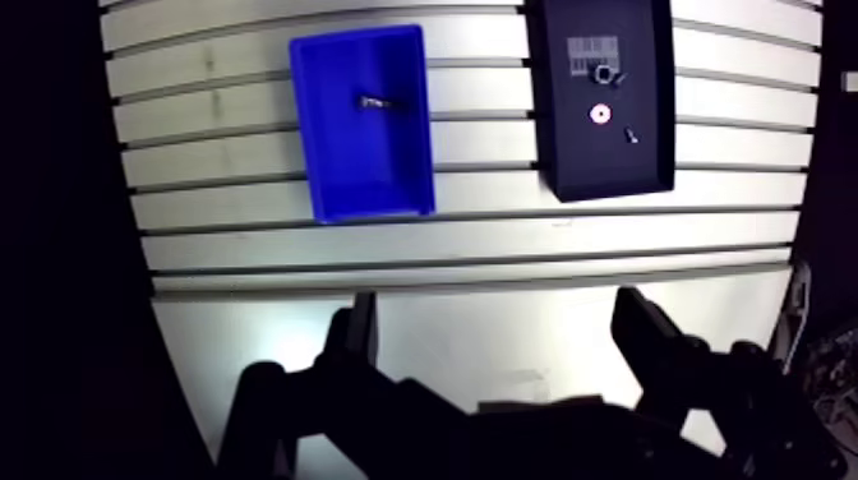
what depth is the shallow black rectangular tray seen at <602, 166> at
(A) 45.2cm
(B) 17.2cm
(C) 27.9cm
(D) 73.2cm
(A) 45.2cm
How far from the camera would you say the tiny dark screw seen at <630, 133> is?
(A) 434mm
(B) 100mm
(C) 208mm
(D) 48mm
(A) 434mm
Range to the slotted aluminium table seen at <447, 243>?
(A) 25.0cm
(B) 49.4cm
(B) 49.4cm
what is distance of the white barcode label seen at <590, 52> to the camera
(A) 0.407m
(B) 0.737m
(A) 0.407m
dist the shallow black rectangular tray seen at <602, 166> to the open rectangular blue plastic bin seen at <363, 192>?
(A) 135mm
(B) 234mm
(B) 234mm
